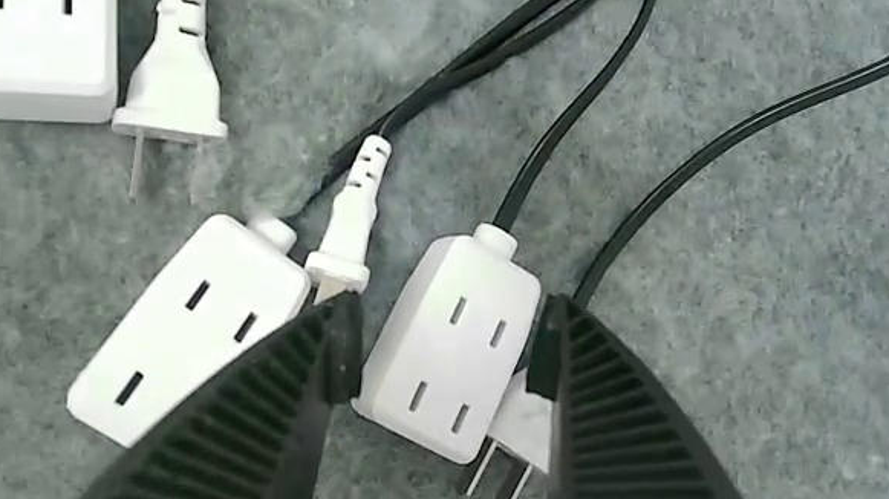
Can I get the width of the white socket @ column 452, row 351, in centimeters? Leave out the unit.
3.2
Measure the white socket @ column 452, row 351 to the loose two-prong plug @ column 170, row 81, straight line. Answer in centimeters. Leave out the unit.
8.6
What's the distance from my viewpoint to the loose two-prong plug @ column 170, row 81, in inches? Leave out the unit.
5.8
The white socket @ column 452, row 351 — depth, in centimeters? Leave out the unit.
15.8
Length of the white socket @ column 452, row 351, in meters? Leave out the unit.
0.055
